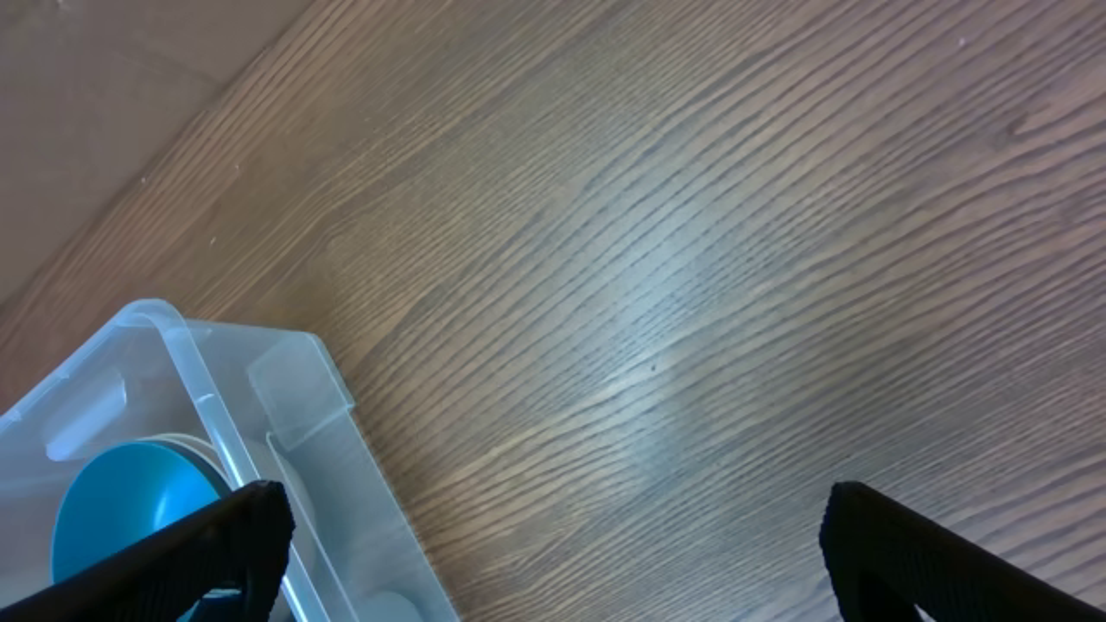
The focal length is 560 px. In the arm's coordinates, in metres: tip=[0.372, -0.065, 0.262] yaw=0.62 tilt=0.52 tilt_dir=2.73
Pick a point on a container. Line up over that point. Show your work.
Container: pixel (204, 368)
Going straight down, the gripper lands at: (670, 369)
Error right in the picture ~ -0.237 m
Error up in the picture ~ 0.003 m
Picture right, in the arm's axes = (cos(yaw), sin(yaw)) = (cos(0.62), sin(0.62)) = (0.814, 0.581)
Picture up, in the arm's axes = (-sin(yaw), cos(yaw)) = (-0.581, 0.814)
Move = error right * picture right + error up * picture up = -0.237 * (0.814, 0.581) + 0.003 * (-0.581, 0.814) = (-0.195, -0.135) m
Target = tip + move = (0.372, -0.065) + (-0.195, -0.135) = (0.177, -0.200) m
Distance to move = sqrt((-0.195)**2 + (-0.135)**2) = 0.237 m
Lined up before the move (within 0.02 m)? 0.237 >= 0.02, so no
